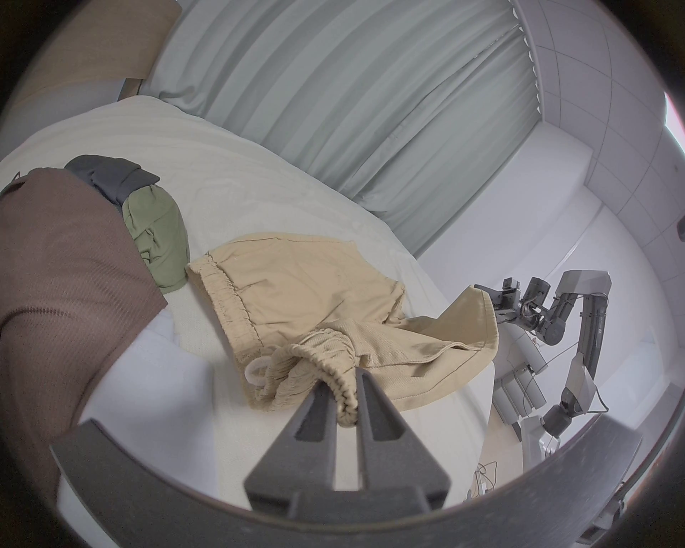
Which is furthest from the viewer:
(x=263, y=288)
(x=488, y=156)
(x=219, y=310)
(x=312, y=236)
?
(x=488, y=156)

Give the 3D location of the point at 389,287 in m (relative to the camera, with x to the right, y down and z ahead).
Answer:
(0.131, 0.037, 0.516)

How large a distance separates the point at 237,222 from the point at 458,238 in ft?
7.540

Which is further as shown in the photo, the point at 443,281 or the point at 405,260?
the point at 443,281

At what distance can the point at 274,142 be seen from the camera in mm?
885

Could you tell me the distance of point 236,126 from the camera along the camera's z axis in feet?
2.381

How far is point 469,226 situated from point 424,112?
4.665 feet

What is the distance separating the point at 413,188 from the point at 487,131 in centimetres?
100.1

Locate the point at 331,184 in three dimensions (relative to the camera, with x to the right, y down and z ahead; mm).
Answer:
(-81, -644, 1247)

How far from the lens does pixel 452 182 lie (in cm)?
156.6

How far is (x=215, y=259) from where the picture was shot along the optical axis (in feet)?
0.617

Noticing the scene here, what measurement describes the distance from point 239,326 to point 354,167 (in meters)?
1.316

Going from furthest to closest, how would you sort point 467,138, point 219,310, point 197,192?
point 467,138 > point 197,192 > point 219,310

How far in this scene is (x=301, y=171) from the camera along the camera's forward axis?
39.99 inches

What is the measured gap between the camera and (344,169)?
3.928 feet

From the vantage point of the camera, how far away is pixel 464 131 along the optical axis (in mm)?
1143

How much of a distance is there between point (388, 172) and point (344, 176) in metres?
0.354

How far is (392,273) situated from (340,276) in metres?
0.355

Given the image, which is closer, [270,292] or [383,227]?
[270,292]

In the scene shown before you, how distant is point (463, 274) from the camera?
6.290ft

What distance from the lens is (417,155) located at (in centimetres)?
122.3

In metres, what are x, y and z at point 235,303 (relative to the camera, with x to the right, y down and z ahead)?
(-0.108, 0.029, 0.171)

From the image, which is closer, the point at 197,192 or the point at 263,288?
the point at 263,288
